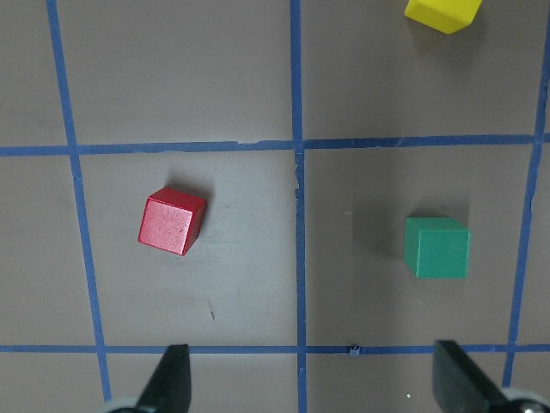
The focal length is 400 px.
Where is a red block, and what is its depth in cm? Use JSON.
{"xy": [173, 214], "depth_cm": 38.4}
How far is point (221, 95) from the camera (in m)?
0.404
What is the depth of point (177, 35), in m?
0.392
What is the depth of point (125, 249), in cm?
44.8
